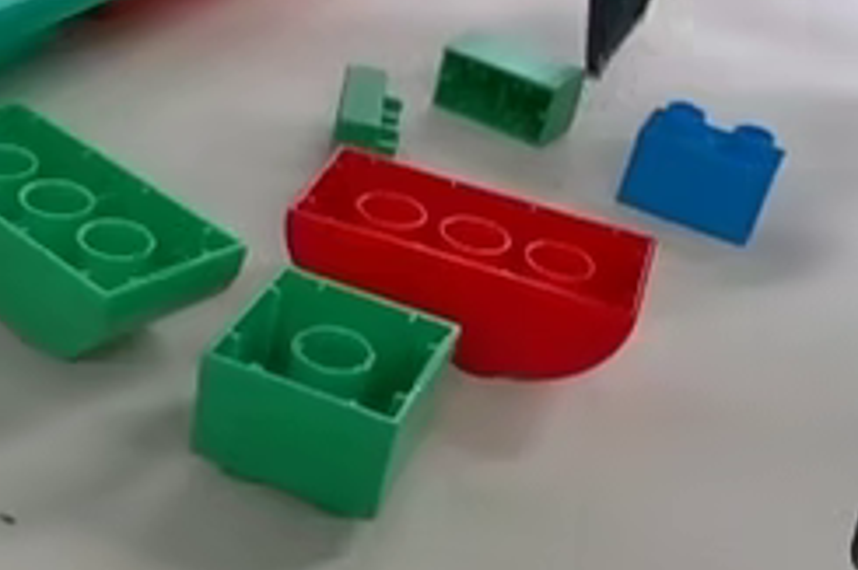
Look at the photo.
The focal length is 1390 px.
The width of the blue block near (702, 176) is 2.9 centimetres.
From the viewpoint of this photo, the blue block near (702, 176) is 29.4 centimetres away.
